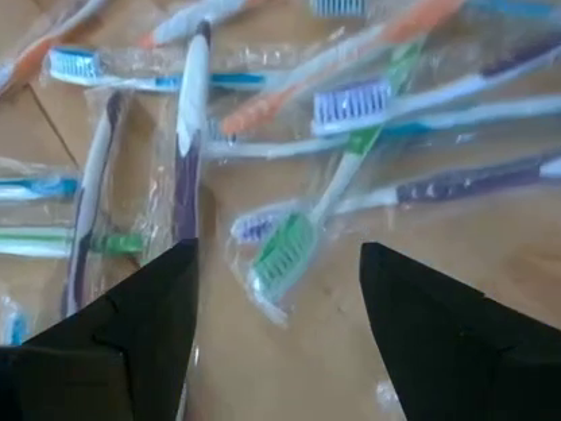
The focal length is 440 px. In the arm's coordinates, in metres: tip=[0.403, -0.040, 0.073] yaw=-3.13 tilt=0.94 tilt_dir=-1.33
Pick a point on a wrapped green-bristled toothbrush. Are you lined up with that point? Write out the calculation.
Wrapped green-bristled toothbrush: pixel (298, 226)
Where the gripper would land, going straight down: (319, 316)
Error right in the picture ≈ -0.002 m
Error up in the picture ≈ 0.028 m
Picture right, in the arm's axes = (cos(yaw), sin(yaw)) = (cos(-3.13), sin(-3.13)) = (-1.000, -0.012)
Picture up, in the arm's axes = (-sin(yaw), cos(yaw)) = (0.012, -1.000)
Move = error right × picture right + error up × picture up = -0.002 × (-1.000, -0.012) + 0.028 × (0.012, -1.000) = (0.002, -0.028) m
New position = tip + move = (0.403, -0.040) + (0.002, -0.028) = (0.405, -0.068) m
Length of the move = √(0.002² + (-0.028)²) = 0.028 m
Lined up (within 0.02 m)? 0.028 ≥ 0.02, so no
